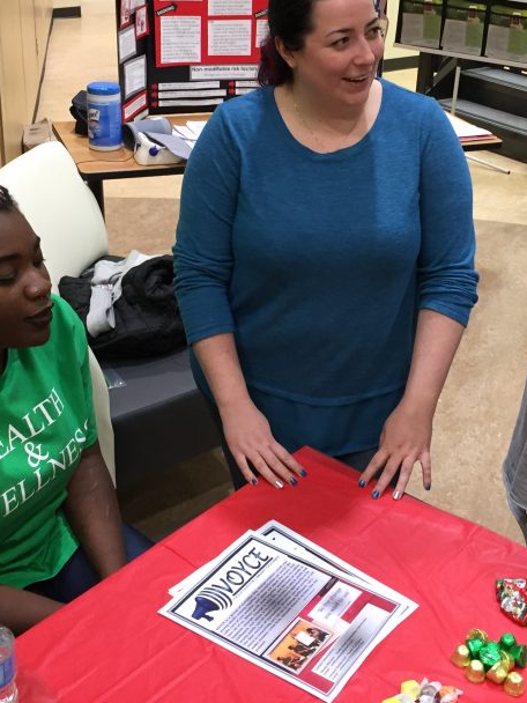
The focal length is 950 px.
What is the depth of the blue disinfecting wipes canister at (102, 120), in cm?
305.7
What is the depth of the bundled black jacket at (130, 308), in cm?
243.0
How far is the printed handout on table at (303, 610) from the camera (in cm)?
123.7
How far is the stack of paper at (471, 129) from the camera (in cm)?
371.3
